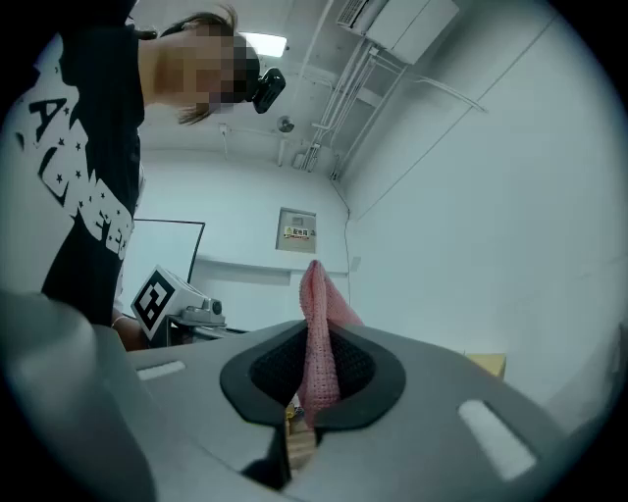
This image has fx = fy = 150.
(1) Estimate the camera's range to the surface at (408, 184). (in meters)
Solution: Approx. 1.090 m
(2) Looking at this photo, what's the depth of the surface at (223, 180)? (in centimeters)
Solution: Approx. 158.9 cm
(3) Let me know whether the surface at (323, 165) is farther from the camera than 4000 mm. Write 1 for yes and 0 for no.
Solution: 0
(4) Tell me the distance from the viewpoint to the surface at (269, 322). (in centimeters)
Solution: Approx. 132.5 cm
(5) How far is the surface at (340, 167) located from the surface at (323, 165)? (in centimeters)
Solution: Approx. 27.0 cm
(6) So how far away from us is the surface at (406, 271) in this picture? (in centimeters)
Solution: Approx. 104.3 cm
